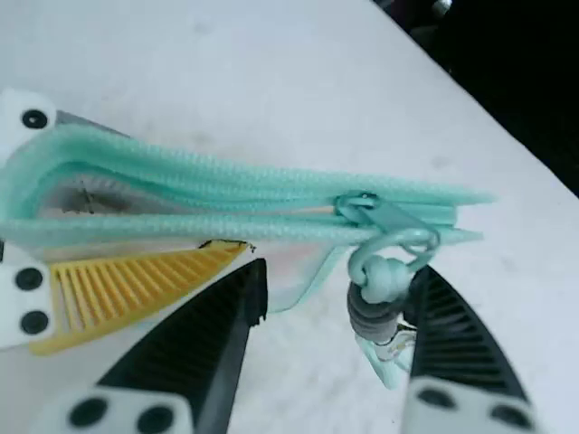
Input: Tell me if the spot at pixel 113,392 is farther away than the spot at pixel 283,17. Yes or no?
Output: no
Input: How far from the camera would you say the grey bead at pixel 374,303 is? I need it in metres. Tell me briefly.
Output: The camera is 0.129 m from the grey bead at pixel 374,303.
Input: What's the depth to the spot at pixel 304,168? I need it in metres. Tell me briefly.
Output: The camera is 0.346 m from the spot at pixel 304,168.
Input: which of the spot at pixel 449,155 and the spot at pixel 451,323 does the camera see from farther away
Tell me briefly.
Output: The spot at pixel 449,155 is more distant.
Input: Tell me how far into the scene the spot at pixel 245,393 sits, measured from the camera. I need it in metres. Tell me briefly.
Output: It's roughly 0.261 m from the lens.
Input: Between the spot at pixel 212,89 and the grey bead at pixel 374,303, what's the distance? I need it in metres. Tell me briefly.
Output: Best guess: 0.281 m.
